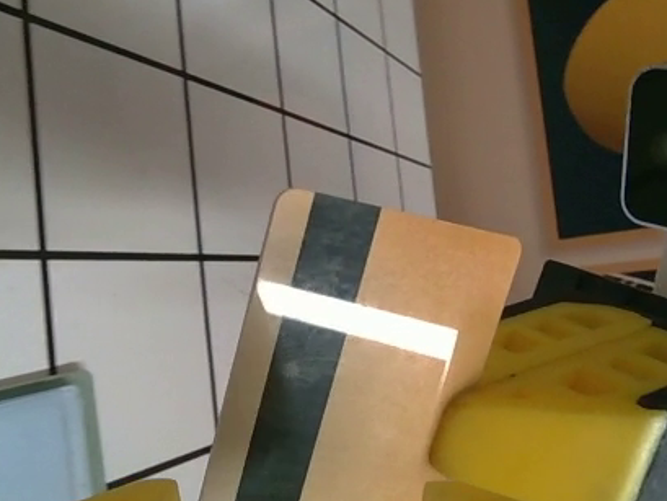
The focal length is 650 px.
1. please estimate depth for point (423, 274)
Answer in centimetres. A rough figure will do.
11 centimetres
2. How do point (568, 350) and point (214, 353) compare, which is closer to the camera?
point (568, 350)
3. Is point (154, 230) or point (617, 88) the nearer one?
point (154, 230)
4. Camera-to-point (243, 288) range? Answer in centimetres. A rough figure will do.
37 centimetres
5. Find the real distance, not the image one, between point (214, 353) and point (617, 88). Answer in centimetres. A rough figure will do.
53 centimetres
